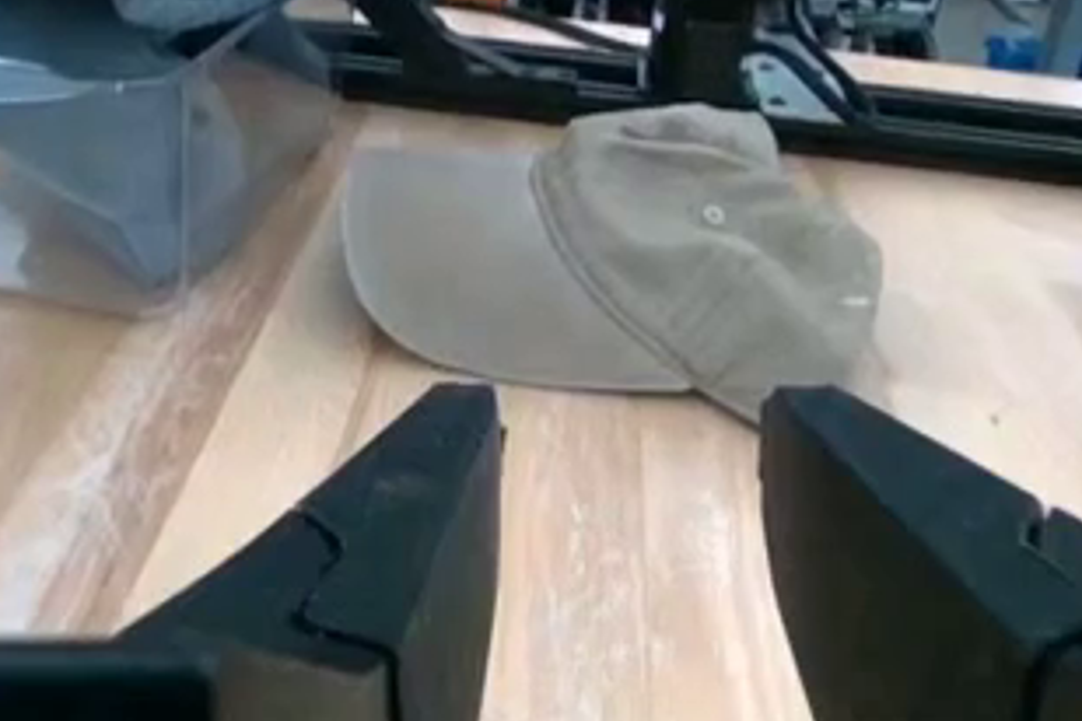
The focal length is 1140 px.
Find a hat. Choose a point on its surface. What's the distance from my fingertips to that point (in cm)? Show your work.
Where the fingertips would meet: at (630, 406), depth ≈ 10.9 cm
Hat: at (628, 264), depth ≈ 40.4 cm
Forward = object depth − fingertip depth = 40.4 − 10.9 = 29.5 cm
Right of the fingertips ≈ 2.8 cm
Down from the fingertips ≈ 0.0 cm
Total distance = √(forward² + right² + down²) = √(29.5² + 2.8² + 0.0²) = 29.6 cm
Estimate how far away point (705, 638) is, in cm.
30.9
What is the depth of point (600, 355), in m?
0.402
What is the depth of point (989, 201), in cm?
57.1
